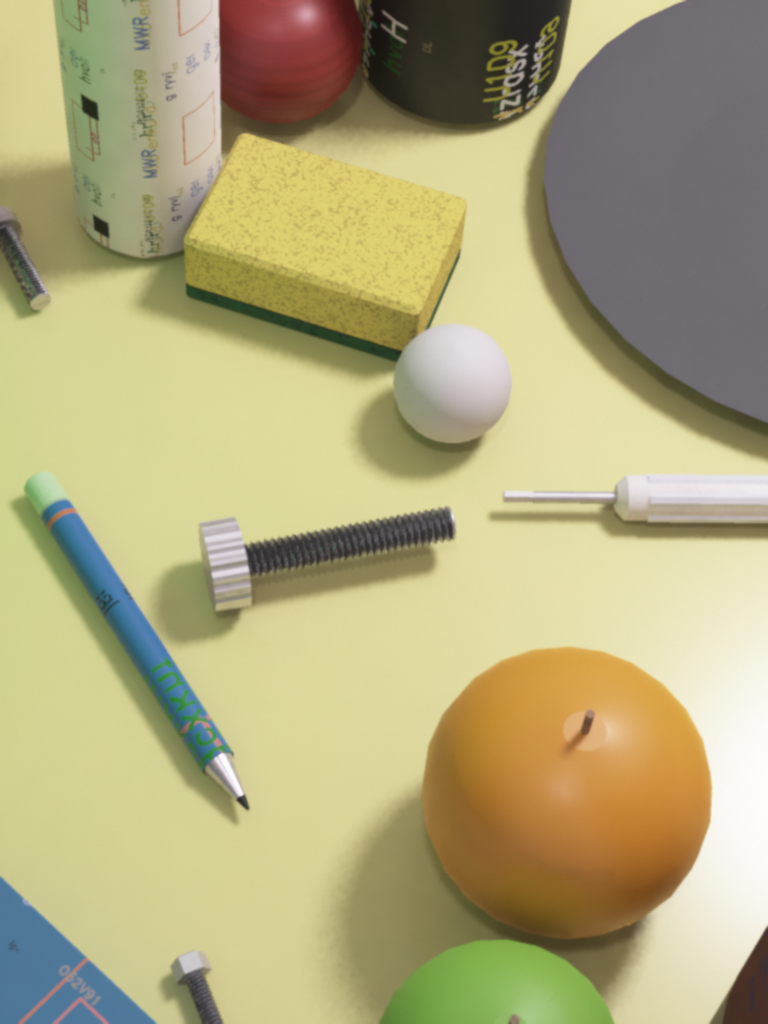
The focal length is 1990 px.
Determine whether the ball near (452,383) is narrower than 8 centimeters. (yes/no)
Yes.
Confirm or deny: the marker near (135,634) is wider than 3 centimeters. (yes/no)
No.
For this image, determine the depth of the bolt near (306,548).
Approx. 63.1 centimeters.
